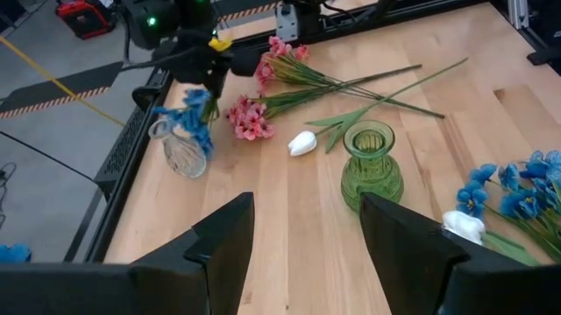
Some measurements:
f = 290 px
Suppose the white tulip bud at (302, 143) gets towed away from the blue-flowered sprig at (186, 117). Which side of the white tulip bud at (302, 143) is at the front, left or right?
A. left B. right
Answer: B
If the white tulip bud at (302, 143) were nudged slightly to the right in the image, would the gap between it and the blue-flowered sprig at (186, 117) in the photo shrink?
A. no B. yes
Answer: A
Dragging both straight at the camera, does the green vase at (371, 171) reach it after the white tulip bud at (302, 143)?
A. yes B. no
Answer: B
If a horizontal line swept down the image from its top edge, which would it touch first, the green vase at (371, 171) or the blue-flowered sprig at (186, 117)?
A. the blue-flowered sprig B. the green vase
Answer: A
Which would a lidar pulse from the camera bounce back from later: the white tulip bud at (302, 143) or the green vase at (371, 171)?
A. the white tulip bud B. the green vase
Answer: A
Dragging the green vase at (371, 171) to the left in the image: away from the centre or toward the centre?
A. away from the centre B. toward the centre
Answer: B
